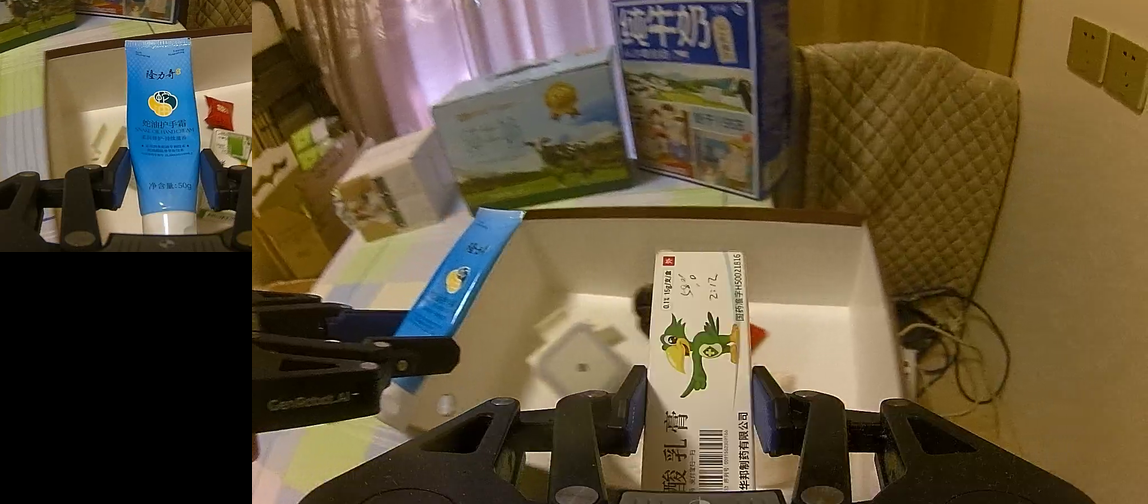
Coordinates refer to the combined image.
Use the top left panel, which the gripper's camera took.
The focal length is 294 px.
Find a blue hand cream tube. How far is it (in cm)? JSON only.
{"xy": [161, 120], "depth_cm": 16.6}
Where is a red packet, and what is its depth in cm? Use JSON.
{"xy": [220, 112], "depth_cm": 40.1}
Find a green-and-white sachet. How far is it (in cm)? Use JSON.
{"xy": [234, 144], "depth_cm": 35.4}
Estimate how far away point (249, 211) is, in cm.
7.2
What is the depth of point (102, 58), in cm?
35.7
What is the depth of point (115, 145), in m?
0.345
